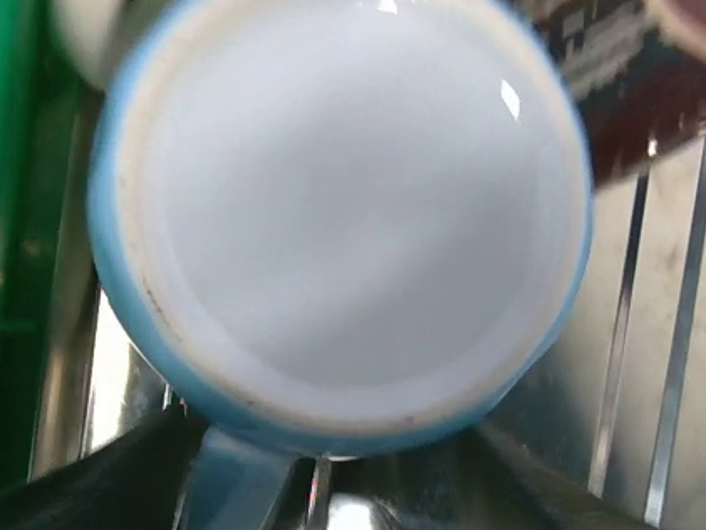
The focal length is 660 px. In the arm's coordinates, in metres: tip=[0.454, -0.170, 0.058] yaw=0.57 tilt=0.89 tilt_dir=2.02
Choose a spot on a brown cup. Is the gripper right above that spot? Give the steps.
Brown cup: at (663, 32)
Going straight down, the gripper lands at: (320, 426)
Error right in the image ≈ 0.050 m
Error up in the image ≈ 0.070 m
Image right, in the arm's axes = (cos(yaw), sin(yaw)) = (cos(0.57), sin(0.57)) = (0.842, 0.540)
Image up, in the arm's axes = (-sin(yaw), cos(yaw)) = (-0.540, 0.842)
Move = error right × image right + error up × image up = 0.050 × (0.842, 0.540) + 0.070 × (-0.540, 0.842) = (0.004, 0.086) m
New position = tip + move = (0.454, -0.170) + (0.004, 0.086) = (0.458, -0.084) m
Distance to move = √(0.004² + 0.086²) = 0.086 m
Lined up (within 0.02 m)? 0.086 ≥ 0.02, so no
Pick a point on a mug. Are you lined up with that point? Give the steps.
Mug: at (339, 188)
Going straight down, the gripper lands at: (320, 426)
Error right in the image ≈ -0.004 m
Error up in the image ≈ 0.040 m
Image right, in the arm's axes = (cos(yaw), sin(yaw)) = (cos(0.57), sin(0.57)) = (0.842, 0.540)
Image up, in the arm's axes = (-sin(yaw), cos(yaw)) = (-0.540, 0.842)
Move = error right × image right + error up × image up = -0.004 × (0.842, 0.540) + 0.040 × (-0.540, 0.842) = (-0.025, 0.032) m
New position = tip + move = (0.454, -0.170) + (-0.025, 0.032) = (0.429, -0.138) m
Distance to move = √((-0.025)² + 0.032²) = 0.041 m
Lined up (within 0.02 m)? 0.041 ≥ 0.02, so no
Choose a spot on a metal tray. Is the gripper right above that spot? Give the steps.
Metal tray: at (705, 394)
Going straight down, the gripper lands at: (320, 426)
Error right in the image ≈ 0.127 m
Error up in the image ≈ 0.005 m
Image right, in the arm's axes = (cos(yaw), sin(yaw)) = (cos(0.57), sin(0.57)) = (0.842, 0.540)
Image up, in the arm's axes = (-sin(yaw), cos(yaw)) = (-0.540, 0.842)
Move = error right × image right + error up × image up = 0.127 × (0.842, 0.540) + 0.005 × (-0.540, 0.842) = (0.104, 0.073) m
New position = tip + move = (0.454, -0.170) + (0.104, 0.073) = (0.558, -0.097) m
Distance to move = √(0.104² + 0.073²) = 0.127 m
Lined up (within 0.02 m)? 0.127 ≥ 0.02, so no
